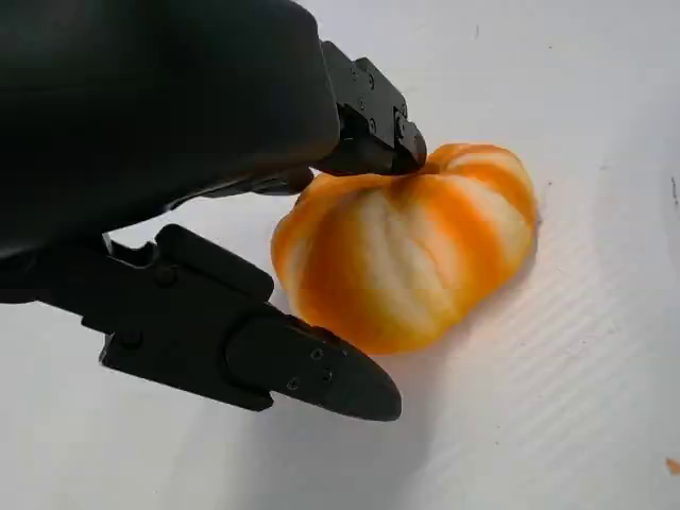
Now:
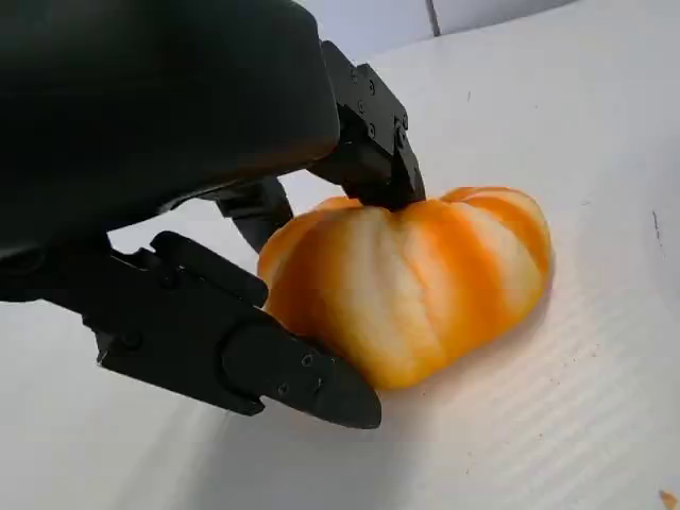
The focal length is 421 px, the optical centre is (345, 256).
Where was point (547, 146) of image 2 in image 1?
[564, 99]
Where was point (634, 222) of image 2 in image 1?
[652, 191]
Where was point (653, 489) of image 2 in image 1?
[660, 456]
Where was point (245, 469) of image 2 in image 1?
[295, 441]
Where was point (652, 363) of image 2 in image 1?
[663, 341]
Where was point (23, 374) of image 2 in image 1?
[69, 352]
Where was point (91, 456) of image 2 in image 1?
[152, 430]
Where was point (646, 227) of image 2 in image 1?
[664, 197]
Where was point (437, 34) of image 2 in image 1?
out of view
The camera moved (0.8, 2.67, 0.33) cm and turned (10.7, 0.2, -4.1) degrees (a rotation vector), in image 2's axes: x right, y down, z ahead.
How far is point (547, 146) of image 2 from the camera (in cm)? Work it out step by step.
Match in image 1: (564, 99)
Lens distortion: small
Without the rotation = (564, 99) rotated by (-10.7, -0.2, 4.1) degrees = (560, 199)
Shift in y = 199 - 146 = 53 px
Pixels from centre = 199 - 256 = -57 px
Depth = (focal length * move down - pixels from centre * move ahead) / shift = (421 * 2.67 - (-57) * 0.33) / 53 = (1124.07 - (-18.81)) / 53 = 1142.88 / 53 = 21.6 cm
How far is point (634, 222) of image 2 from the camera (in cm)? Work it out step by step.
Match in image 1: (652, 191)
Lens distortion: small
Without the rotation = (652, 191) rotated by (-10.7, -0.2, 4.1) degrees = (649, 292)
Shift in y = 292 - 222 = 70 px
Pixels from centre = 292 - 256 = 36 px
Depth = (focal length * move down - pixels from centre * move ahead) / shift = (421 * 2.67 - 36 * 0.33) / 70 = (1124.07 - 11.88) / 70 = 1112.19 / 70 = 15.9 cm
